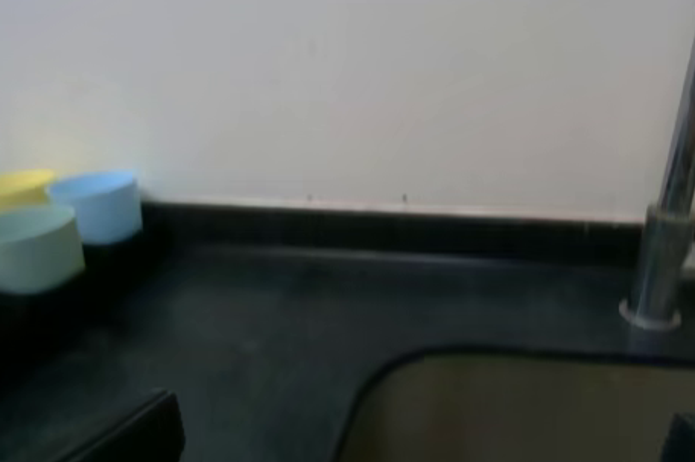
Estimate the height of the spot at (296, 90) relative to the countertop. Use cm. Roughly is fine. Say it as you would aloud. seventeen centimetres
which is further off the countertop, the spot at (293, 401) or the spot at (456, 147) the spot at (456, 147)
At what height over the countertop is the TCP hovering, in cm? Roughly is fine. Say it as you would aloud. seventeen centimetres
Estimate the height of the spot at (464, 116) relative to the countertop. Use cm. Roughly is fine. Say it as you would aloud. fifteen centimetres
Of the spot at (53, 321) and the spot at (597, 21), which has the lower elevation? the spot at (53, 321)
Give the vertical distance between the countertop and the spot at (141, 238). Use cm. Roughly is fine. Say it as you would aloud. four centimetres
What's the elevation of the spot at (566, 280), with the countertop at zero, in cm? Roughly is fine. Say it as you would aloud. zero centimetres
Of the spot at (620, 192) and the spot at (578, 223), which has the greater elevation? the spot at (620, 192)
